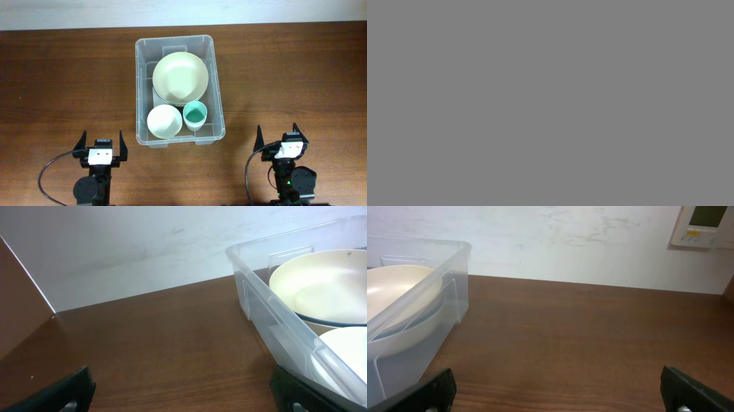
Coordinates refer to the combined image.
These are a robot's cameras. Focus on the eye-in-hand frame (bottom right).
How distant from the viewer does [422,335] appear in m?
0.276

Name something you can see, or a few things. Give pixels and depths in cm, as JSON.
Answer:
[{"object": "wall thermostat", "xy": [703, 220], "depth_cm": 51.4}, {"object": "container", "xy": [435, 286], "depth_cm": 27.8}]

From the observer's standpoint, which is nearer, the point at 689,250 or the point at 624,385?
the point at 624,385

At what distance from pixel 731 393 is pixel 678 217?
42.7cm

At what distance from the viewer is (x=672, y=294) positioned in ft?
1.998

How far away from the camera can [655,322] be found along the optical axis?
0.463m

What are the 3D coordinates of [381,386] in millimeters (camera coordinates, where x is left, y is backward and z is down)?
(166, -204, 76)

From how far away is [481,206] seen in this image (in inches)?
20.50

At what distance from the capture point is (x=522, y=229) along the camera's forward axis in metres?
0.548

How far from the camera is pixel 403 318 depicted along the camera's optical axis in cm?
21.6

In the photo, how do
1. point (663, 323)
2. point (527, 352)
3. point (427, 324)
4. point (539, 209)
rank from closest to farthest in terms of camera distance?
point (427, 324), point (527, 352), point (663, 323), point (539, 209)

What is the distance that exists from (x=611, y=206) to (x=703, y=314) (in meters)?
0.364

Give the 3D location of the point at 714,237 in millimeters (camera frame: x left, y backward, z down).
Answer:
(-445, -538, -193)

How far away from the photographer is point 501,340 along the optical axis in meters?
0.371

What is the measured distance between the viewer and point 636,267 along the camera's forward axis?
0.593 m

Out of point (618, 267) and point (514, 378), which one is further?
point (618, 267)

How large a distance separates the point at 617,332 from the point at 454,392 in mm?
370

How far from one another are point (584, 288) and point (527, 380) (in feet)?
1.185
